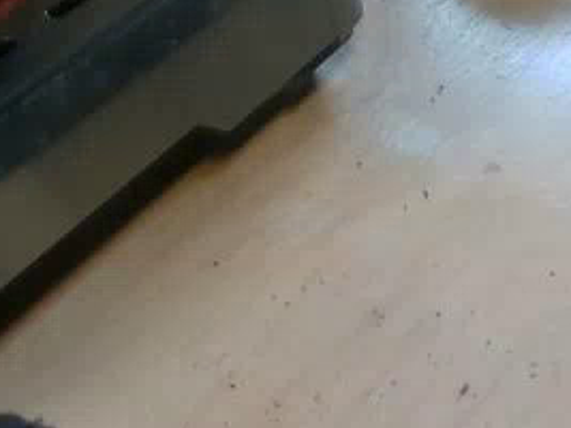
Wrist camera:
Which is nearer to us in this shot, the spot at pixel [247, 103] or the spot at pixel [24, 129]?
the spot at pixel [24, 129]

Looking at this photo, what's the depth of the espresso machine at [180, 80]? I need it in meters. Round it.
about 0.34 m

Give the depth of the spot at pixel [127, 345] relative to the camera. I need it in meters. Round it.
about 0.33 m

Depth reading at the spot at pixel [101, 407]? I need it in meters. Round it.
about 0.32 m

